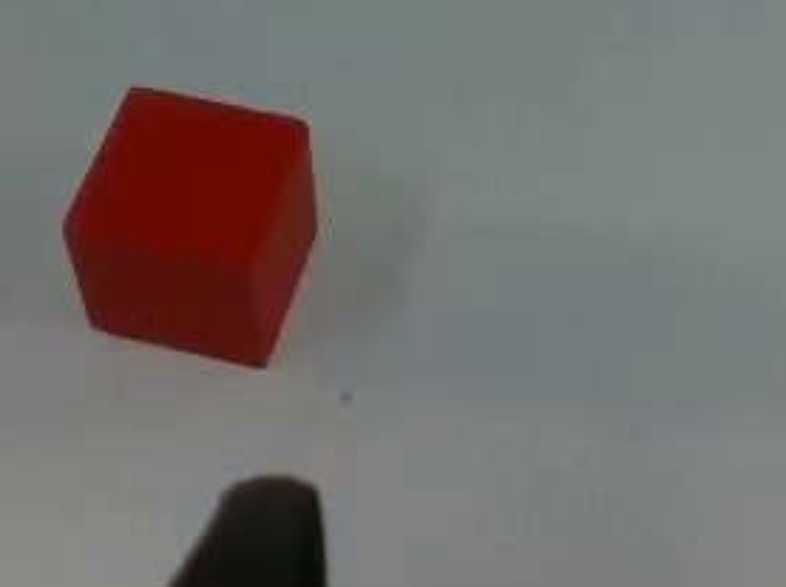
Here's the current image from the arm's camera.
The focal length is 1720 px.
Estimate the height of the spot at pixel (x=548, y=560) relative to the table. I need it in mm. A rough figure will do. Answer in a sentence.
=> It's 0 millimeters up.
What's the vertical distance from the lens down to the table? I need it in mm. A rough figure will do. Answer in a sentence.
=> The camera is at 387 millimeters.
